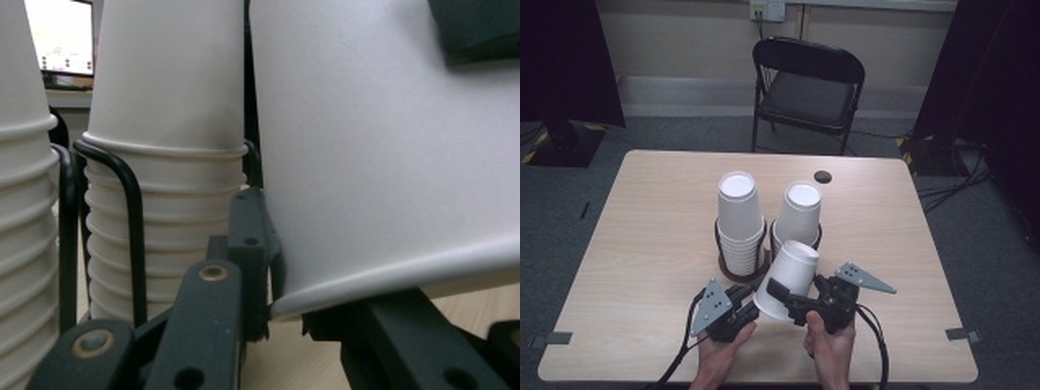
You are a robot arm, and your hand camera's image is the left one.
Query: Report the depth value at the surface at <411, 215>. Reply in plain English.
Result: Seen from the camera, the surface at <411, 215> lies at a depth of 6.4 centimeters.
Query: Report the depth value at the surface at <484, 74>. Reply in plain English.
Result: Seen from the camera, the surface at <484, 74> lies at a depth of 6.6 centimeters.
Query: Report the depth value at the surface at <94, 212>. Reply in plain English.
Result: Seen from the camera, the surface at <94, 212> lies at a depth of 17.0 centimeters.
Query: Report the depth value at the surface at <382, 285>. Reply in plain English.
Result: Seen from the camera, the surface at <382, 285> lies at a depth of 6.3 centimeters.
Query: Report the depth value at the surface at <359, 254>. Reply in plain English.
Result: Seen from the camera, the surface at <359, 254> lies at a depth of 6.9 centimeters.
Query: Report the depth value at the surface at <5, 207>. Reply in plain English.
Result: Seen from the camera, the surface at <5, 207> lies at a depth of 11.0 centimeters.
